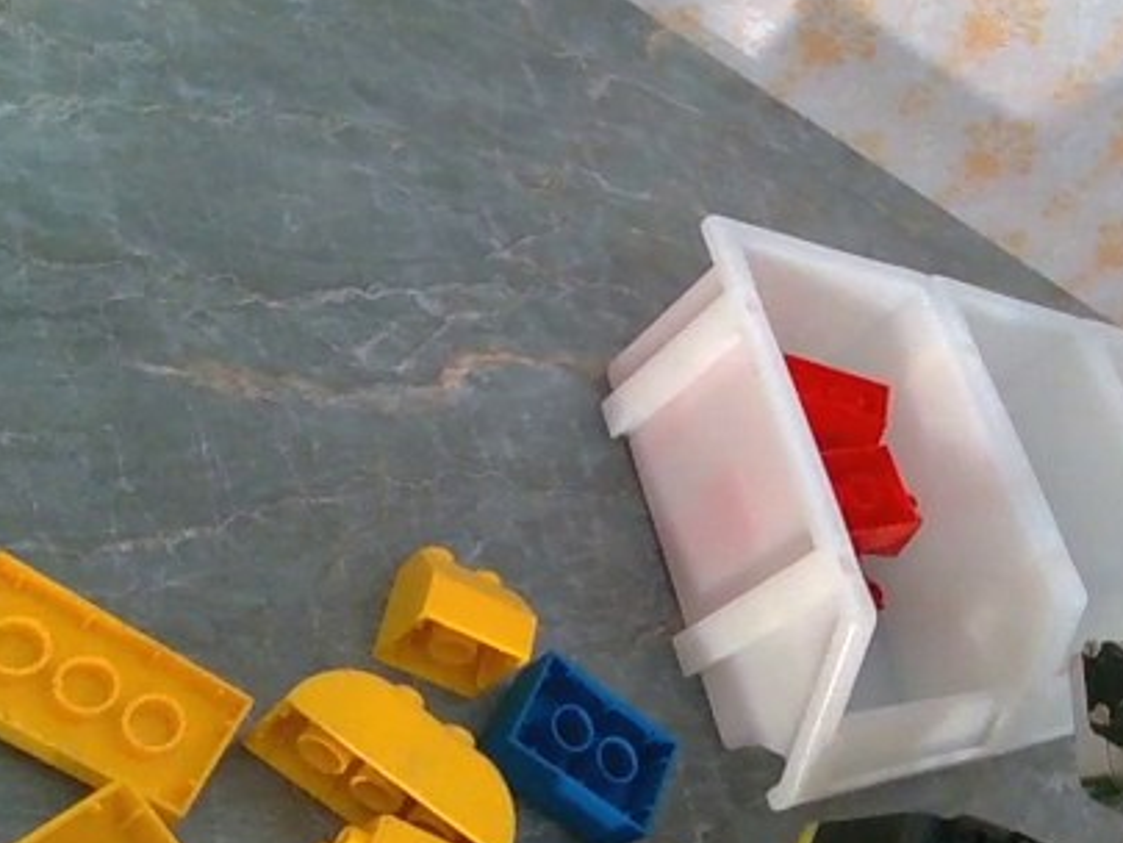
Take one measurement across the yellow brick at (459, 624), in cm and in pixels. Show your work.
Physical span ≈ 4.2 cm
Edges: (392, 596), (530, 654)
Apparent span = sqrt((530 - 392)^2 + (654 - 596)^2) = 150 px
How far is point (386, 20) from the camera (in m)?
0.418
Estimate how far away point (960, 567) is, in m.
0.408
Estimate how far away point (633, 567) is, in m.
0.369
